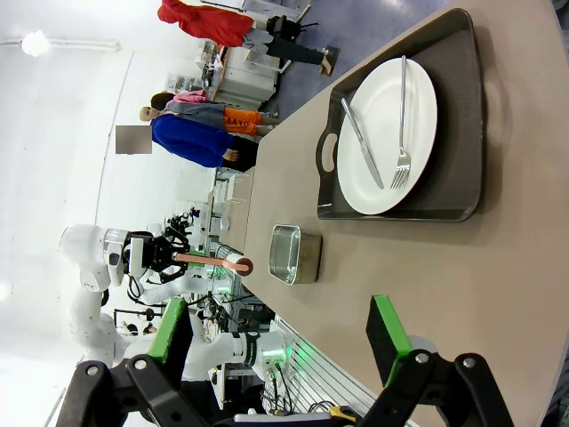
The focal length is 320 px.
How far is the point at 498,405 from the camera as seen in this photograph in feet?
0.24

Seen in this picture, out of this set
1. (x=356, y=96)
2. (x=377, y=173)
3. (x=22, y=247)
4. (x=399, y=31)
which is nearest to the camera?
(x=377, y=173)

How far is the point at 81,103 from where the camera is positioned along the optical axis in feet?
12.67

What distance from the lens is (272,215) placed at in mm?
1014

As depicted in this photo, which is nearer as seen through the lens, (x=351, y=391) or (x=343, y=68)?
(x=351, y=391)

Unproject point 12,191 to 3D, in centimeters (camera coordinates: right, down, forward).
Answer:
(-398.5, -40.4, 349.8)

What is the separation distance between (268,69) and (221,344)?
12.032 ft

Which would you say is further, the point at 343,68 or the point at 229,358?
the point at 343,68

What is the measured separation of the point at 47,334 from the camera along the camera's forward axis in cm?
374.2

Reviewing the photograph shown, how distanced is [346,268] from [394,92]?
31.8 centimetres

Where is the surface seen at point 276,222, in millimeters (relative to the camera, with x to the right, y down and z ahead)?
(-28, 10, 967)

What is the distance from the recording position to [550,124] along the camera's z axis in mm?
237

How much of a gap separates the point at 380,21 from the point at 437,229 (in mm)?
2212

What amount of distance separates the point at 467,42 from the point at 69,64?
5.32m

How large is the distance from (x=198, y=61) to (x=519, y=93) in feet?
15.41

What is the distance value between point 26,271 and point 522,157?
17.488 ft

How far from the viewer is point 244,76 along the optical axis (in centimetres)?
374.6

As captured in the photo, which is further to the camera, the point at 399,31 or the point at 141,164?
the point at 141,164

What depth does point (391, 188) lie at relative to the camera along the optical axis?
18.10 inches

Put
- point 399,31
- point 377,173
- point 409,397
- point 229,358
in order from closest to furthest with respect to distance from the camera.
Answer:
1. point 409,397
2. point 377,173
3. point 229,358
4. point 399,31

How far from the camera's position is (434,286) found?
1.230ft

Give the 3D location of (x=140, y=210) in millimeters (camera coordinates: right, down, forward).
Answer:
(-2089, -129, 4325)

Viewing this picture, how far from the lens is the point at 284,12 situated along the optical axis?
331.7 cm
